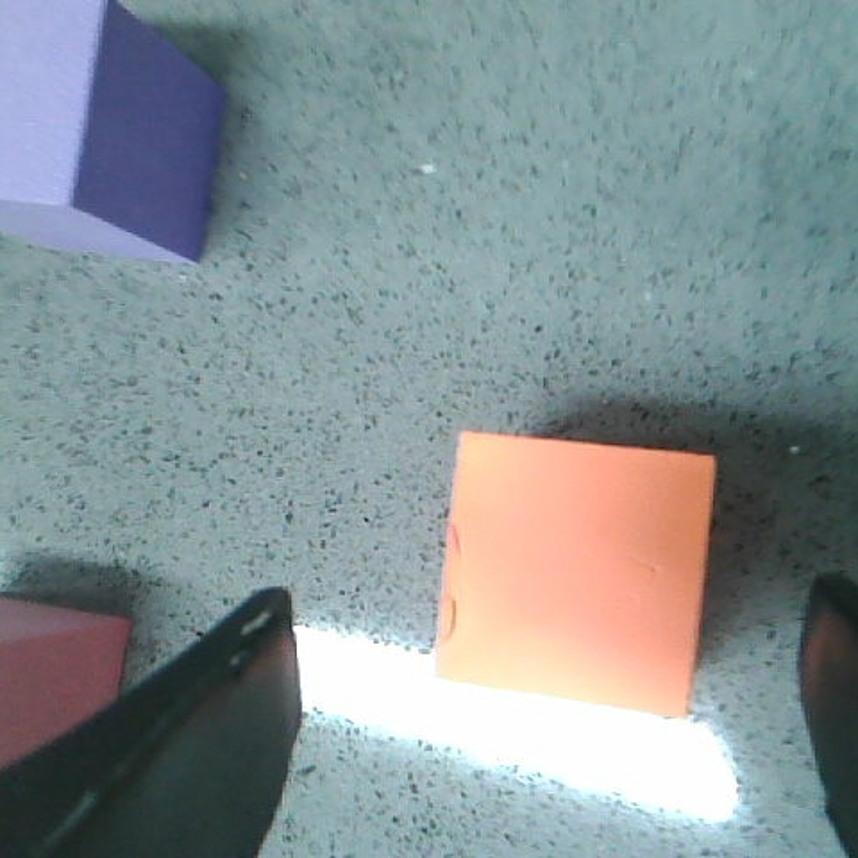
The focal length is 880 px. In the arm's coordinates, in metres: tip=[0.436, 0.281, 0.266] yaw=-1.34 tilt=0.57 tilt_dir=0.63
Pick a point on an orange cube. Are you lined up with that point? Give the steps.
Orange cube: pixel (576, 540)
Going straight down, the gripper lands at: (662, 607)
Error right in the image: about -0.019 m
Error up in the image: about 0.015 m
Image right, in the arm's axes = (cos(yaw), sin(yaw)) = (cos(-1.34), sin(-1.34)) = (0.229, -0.973)
Image up, in the arm's axes = (-sin(yaw), cos(yaw)) = (0.973, 0.229)
Move = error right * image right + error up * image up = -0.019 * (0.229, -0.973) + 0.015 * (0.973, 0.229) = (0.010, 0.022) m
Target = tip + move = (0.436, 0.281) + (0.010, 0.022) = (0.446, 0.303) m
Length of the move = sqrt(0.010^2 + 0.022^2) = 0.024 m
Lined up (within 0.02 m)? 0.024 >= 0.02, so no
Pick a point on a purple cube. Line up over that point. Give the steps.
Purple cube: pixel (99, 115)
Going straight down, the gripper lands at: (662, 607)
Error right in the image: about -0.147 m
Error up in the image: about 0.133 m
Image right, in the arm's axes = (cos(yaw), sin(yaw)) = (cos(-1.34), sin(-1.34)) = (0.229, -0.973)
Image up, in the arm's axes = (-sin(yaw), cos(yaw)) = (0.973, 0.229)
Move = error right * image right + error up * image up = -0.147 * (0.229, -0.973) + 0.133 * (0.973, 0.229) = (0.096, 0.173) m
Target = tip + move = (0.436, 0.281) + (0.096, 0.173) = (0.532, 0.454) m
Length of the move = sqrt(0.096^2 + 0.173^2) = 0.198 m
Already lined up (within 0.02 m)? 0.198 >= 0.02, so no
